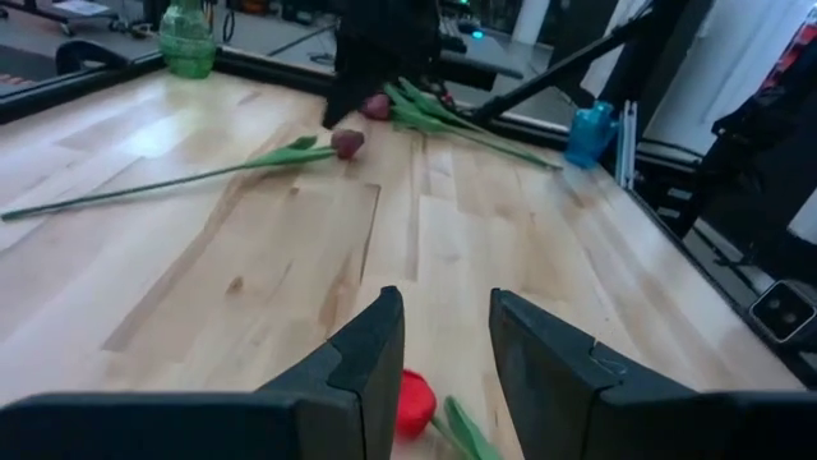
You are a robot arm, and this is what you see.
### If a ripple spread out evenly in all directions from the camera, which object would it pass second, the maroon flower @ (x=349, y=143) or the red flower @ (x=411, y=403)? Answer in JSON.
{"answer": "the maroon flower"}

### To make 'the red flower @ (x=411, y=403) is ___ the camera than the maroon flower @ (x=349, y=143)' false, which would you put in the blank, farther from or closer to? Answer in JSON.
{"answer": "farther from"}

